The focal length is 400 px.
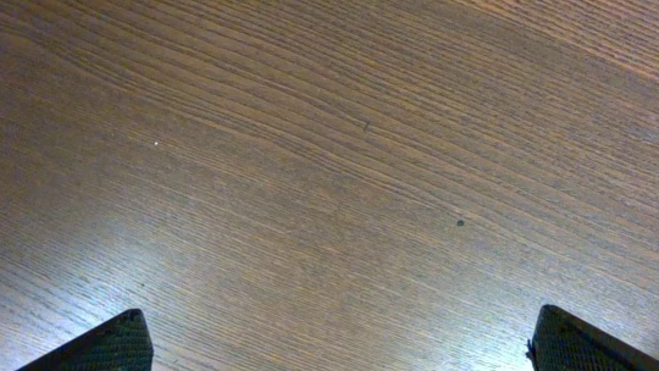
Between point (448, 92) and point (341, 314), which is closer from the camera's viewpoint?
point (448, 92)

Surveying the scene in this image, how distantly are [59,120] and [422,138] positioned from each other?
8.25 inches

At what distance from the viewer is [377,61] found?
0.21m

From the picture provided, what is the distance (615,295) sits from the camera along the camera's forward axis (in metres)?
0.22

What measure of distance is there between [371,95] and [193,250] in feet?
0.46

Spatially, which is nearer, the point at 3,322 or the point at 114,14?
the point at 114,14

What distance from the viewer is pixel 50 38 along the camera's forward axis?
0.746 ft

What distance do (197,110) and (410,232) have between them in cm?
13.9

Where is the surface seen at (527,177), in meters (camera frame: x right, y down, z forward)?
(0.109, -0.004, 0.212)

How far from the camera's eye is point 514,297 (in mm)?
225

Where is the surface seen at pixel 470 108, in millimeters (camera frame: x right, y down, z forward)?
(75, -41, 209)

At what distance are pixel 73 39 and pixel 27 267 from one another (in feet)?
0.48

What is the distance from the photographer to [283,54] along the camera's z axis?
215 millimetres

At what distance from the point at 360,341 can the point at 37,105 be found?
0.775 feet

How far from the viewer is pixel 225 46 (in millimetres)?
217

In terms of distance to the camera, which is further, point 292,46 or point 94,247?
point 94,247

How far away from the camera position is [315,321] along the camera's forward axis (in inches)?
9.52

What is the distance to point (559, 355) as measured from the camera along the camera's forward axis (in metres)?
0.08

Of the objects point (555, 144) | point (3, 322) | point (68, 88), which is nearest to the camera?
point (555, 144)

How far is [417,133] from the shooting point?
0.21 m

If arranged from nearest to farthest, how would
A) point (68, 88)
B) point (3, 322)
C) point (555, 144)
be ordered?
point (555, 144) → point (68, 88) → point (3, 322)

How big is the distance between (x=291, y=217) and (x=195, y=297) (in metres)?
0.08

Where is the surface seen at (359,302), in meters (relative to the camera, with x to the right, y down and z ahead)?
(0.018, 0.070, 0.236)
